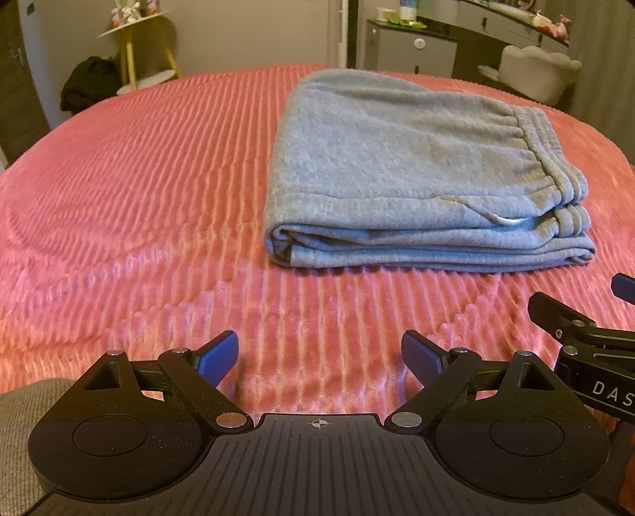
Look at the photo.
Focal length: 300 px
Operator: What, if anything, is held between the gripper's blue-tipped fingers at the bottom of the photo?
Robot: Nothing
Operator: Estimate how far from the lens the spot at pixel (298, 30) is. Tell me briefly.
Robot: The camera is 137.7 cm from the spot at pixel (298, 30).
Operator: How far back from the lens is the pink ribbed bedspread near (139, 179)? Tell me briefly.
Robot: It's about 27.4 cm away.
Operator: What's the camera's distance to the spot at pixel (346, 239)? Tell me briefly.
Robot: Looks like 19.0 cm.
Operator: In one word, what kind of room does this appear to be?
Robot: Bedroom
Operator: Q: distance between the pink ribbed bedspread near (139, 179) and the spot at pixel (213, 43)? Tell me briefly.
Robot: It comes to 172.8 cm.
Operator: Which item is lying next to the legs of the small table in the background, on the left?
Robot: A dark, bag-like item
